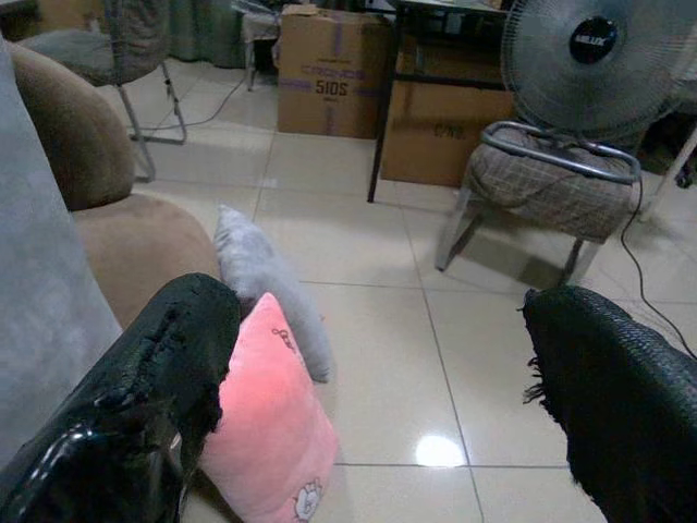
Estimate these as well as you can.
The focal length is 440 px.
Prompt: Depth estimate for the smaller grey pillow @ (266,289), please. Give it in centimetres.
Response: 80.7

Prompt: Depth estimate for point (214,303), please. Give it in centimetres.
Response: 8.6

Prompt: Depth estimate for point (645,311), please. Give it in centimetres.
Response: 133.9

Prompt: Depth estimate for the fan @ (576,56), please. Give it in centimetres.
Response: 102.2

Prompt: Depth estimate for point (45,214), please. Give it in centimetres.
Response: 30.7

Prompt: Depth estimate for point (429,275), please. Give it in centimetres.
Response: 138.1

